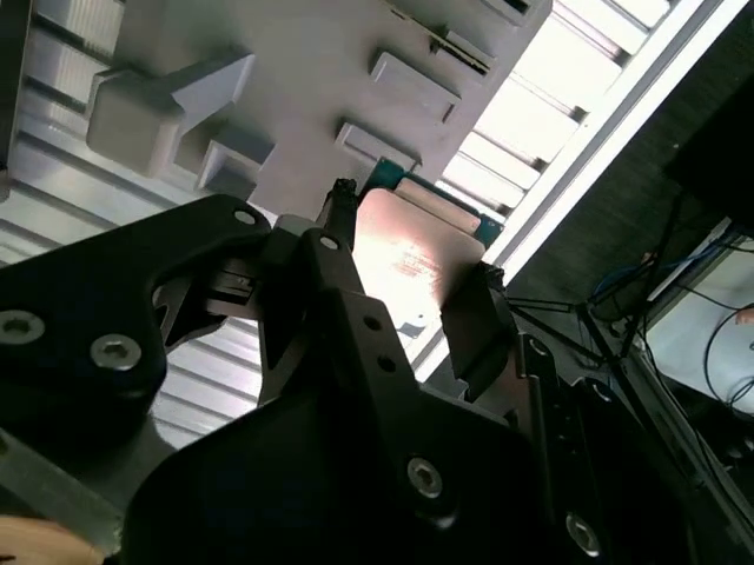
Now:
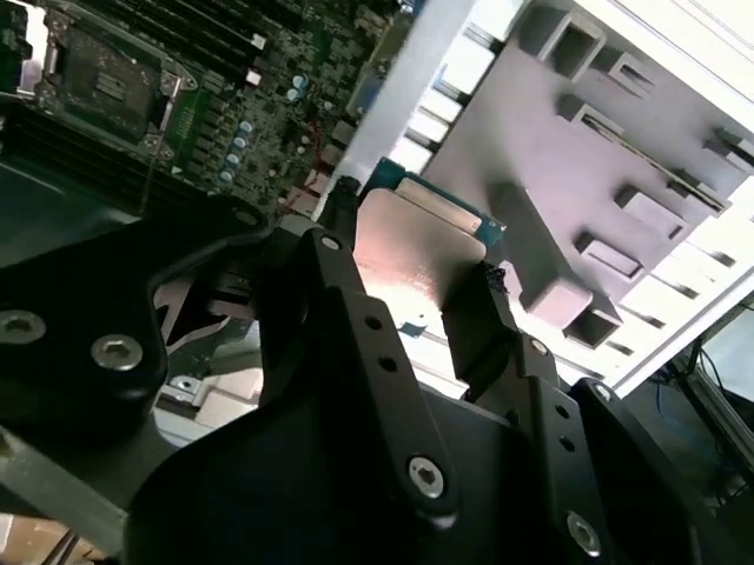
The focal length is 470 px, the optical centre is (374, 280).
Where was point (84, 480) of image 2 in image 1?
on the gripper
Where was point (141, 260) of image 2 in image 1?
on the gripper
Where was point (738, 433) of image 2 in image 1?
[672, 422]
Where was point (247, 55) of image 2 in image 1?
out of view
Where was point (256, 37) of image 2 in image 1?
out of view
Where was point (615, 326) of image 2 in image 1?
hidden
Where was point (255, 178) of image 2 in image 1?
out of view
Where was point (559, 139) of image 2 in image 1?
out of view
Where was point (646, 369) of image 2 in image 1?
hidden
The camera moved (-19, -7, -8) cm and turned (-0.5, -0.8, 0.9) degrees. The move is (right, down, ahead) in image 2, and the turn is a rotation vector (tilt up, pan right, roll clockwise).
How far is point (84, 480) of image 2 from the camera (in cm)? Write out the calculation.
In image 1: it moves with the camera, so can't triangulate
Depth by eye ≈ 5.6 cm
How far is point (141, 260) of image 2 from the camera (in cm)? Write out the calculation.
In image 1: it moves with the camera, so can't triangulate
Depth by eye ≈ 8.2 cm
